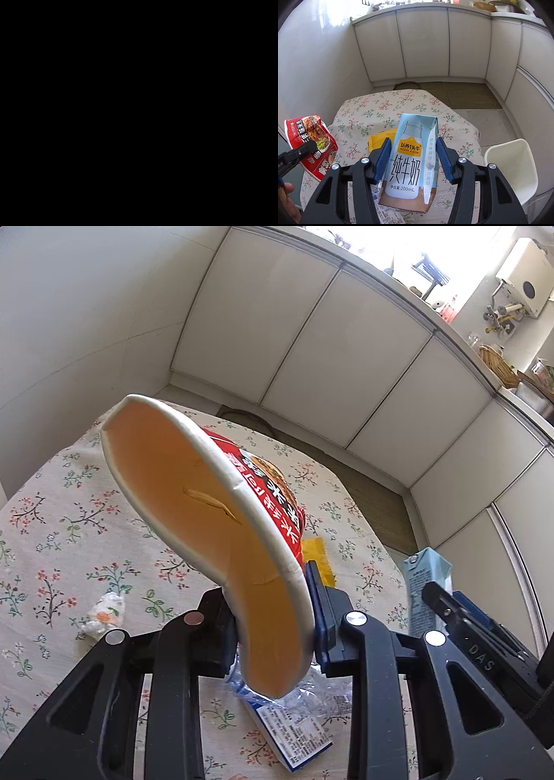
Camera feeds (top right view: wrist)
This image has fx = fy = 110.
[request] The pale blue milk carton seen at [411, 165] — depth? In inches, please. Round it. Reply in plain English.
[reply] From the lens, the pale blue milk carton seen at [411, 165] is about 4 inches away.
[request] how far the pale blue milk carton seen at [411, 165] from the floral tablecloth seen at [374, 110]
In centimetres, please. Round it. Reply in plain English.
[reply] distance from the pale blue milk carton seen at [411, 165] to the floral tablecloth seen at [374, 110] is roughly 34 centimetres
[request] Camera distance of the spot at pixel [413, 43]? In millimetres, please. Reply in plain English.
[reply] The depth of the spot at pixel [413, 43] is 722 millimetres.
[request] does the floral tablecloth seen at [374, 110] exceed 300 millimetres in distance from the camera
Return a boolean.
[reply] True
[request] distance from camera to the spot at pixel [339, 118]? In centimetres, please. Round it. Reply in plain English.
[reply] Looking through the camera, the spot at pixel [339, 118] is about 39 centimetres away.
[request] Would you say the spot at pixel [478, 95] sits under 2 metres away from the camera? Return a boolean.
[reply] True
